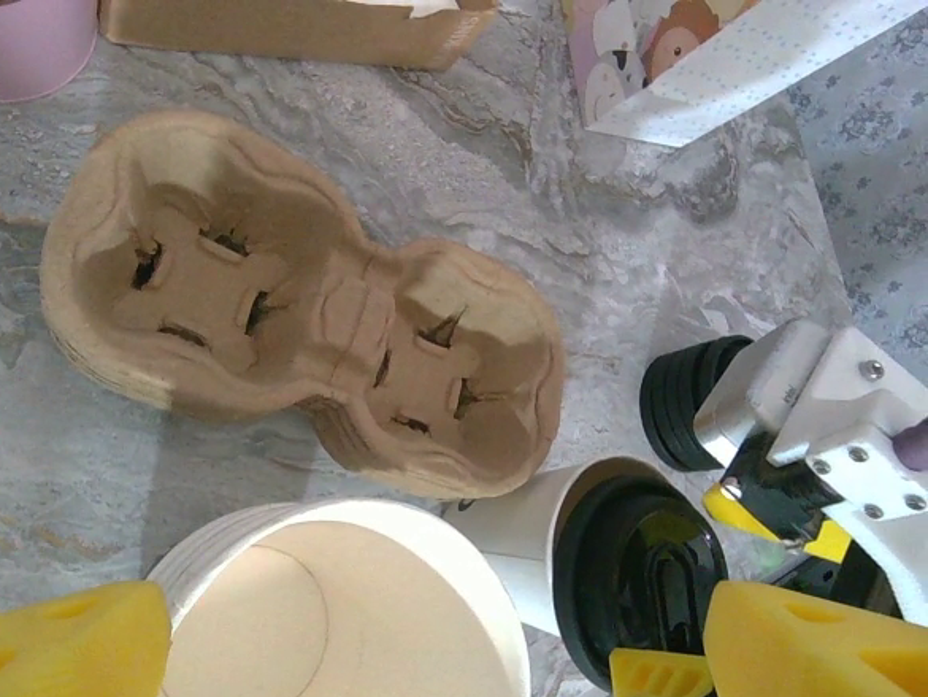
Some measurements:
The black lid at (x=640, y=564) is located 6.9 inches from the end effector's fingertips.
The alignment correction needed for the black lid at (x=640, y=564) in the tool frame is 3.2 inches right and 3.8 inches down.
